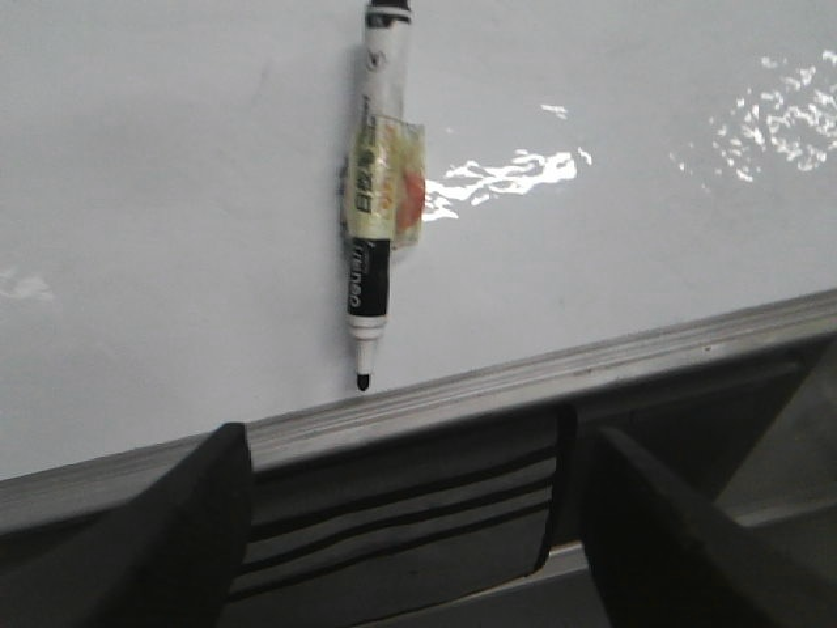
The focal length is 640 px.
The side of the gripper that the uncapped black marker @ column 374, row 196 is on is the left.
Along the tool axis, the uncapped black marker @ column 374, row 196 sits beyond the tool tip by 11.6 cm.
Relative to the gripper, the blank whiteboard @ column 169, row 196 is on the left.
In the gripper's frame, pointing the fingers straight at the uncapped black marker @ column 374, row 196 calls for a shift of 1.3 cm left and 2.4 cm up.
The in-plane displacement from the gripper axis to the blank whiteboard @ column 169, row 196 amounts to 8.7 cm left and 2.1 cm up.
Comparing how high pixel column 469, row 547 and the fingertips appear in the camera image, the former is lower.
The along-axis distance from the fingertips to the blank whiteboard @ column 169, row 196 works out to 13.1 cm.
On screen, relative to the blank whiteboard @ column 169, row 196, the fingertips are lower.
